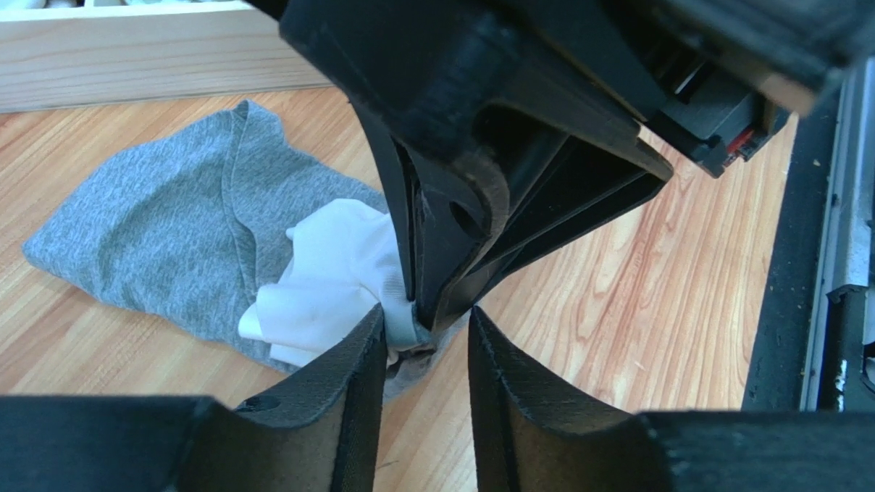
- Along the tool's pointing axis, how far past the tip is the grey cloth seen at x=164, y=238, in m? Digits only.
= 0.046
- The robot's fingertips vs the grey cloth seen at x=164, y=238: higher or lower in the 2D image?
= lower
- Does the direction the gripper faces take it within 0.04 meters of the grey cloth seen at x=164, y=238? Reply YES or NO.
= NO
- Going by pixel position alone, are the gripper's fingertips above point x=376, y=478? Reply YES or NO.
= YES
